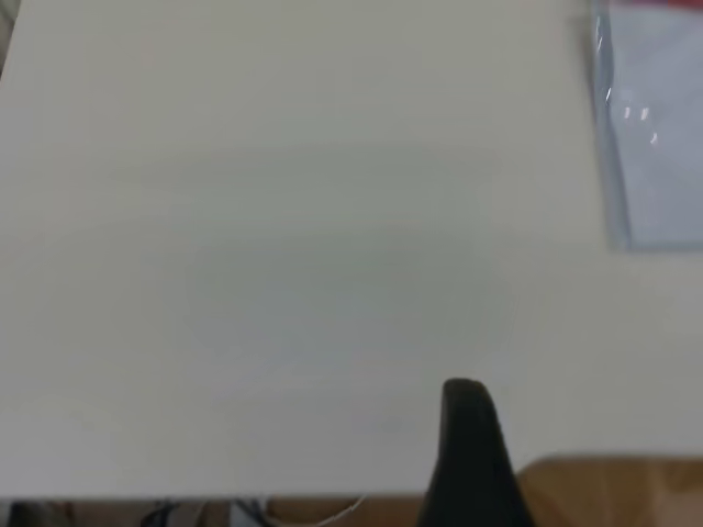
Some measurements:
the spot at (x=661, y=365) depth estimate: 46.5 cm
farther object (the spot at (x=176, y=352) | the spot at (x=304, y=48)): The spot at (x=304, y=48)
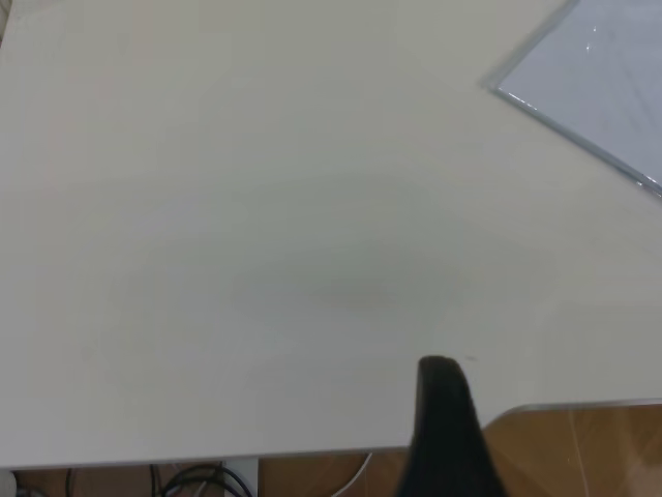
the spot at (x=432, y=350) depth estimate: 45.4 cm
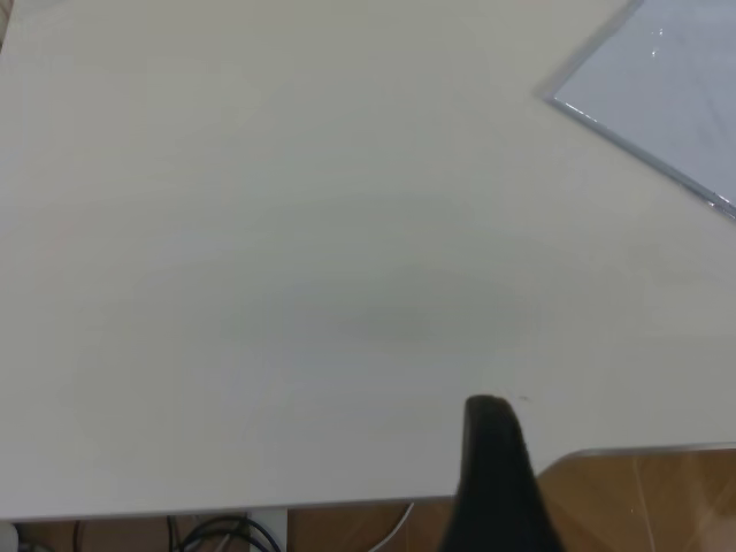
the spot at (x=179, y=183) depth estimate: 52.1 cm
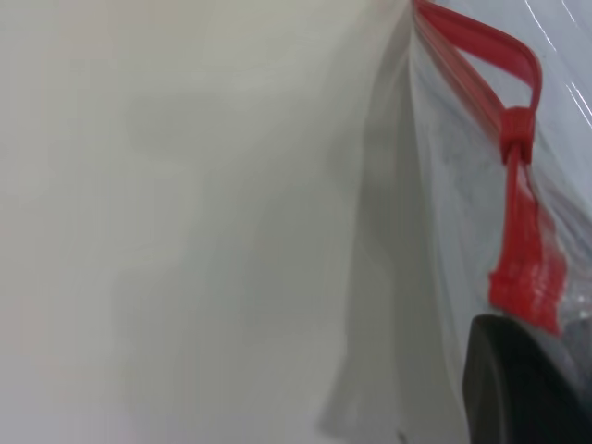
the spot at (x=116, y=265) depth estimate: 22.7 cm
